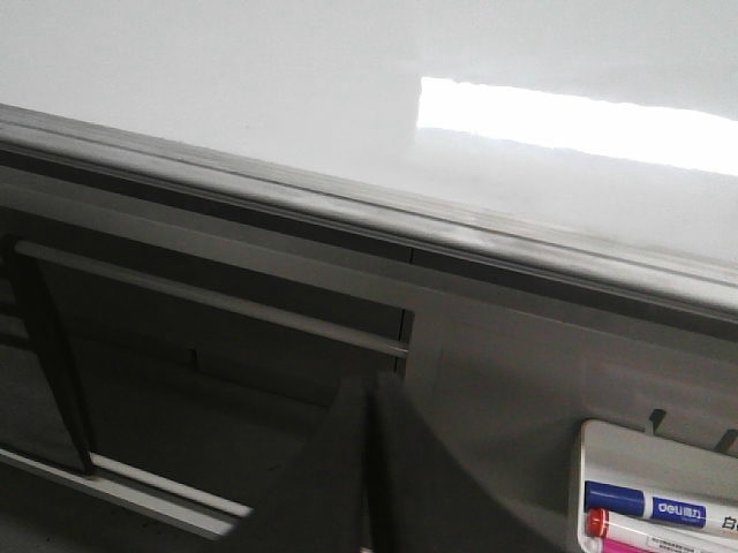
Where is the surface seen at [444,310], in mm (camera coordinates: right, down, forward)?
(38, 25, 304)

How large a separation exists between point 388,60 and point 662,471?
0.282m

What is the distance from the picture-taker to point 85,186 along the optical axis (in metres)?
0.300

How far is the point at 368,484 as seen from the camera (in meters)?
0.097

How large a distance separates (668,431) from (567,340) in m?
0.097

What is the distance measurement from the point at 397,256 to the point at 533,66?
10.5 cm

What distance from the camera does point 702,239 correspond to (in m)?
0.231

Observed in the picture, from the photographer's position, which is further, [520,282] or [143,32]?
[143,32]

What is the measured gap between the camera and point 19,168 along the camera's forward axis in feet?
1.022

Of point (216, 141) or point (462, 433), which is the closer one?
point (216, 141)

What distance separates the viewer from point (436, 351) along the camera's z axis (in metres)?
0.343

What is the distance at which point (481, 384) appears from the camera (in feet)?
1.160

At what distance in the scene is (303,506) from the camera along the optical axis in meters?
0.070

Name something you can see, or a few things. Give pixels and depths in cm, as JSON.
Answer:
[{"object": "white tray", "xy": [663, 491], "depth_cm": 33.0}]

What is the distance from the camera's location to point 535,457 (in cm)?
38.5

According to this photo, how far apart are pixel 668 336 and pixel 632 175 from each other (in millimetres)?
70

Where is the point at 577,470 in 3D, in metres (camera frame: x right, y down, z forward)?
(0.120, 0.122, 0.336)

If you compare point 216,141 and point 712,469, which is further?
point 712,469
